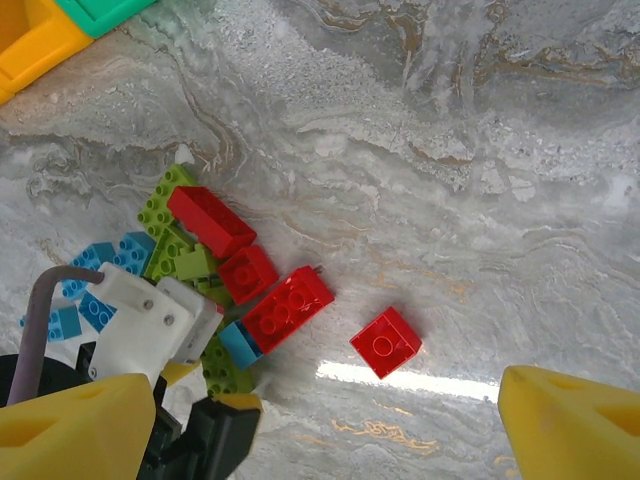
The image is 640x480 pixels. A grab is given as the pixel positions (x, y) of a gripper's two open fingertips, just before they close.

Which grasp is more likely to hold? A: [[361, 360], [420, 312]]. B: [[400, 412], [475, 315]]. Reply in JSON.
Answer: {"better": "A", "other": "misses"}

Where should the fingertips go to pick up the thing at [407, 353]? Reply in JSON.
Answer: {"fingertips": [[363, 387], [420, 283]]}

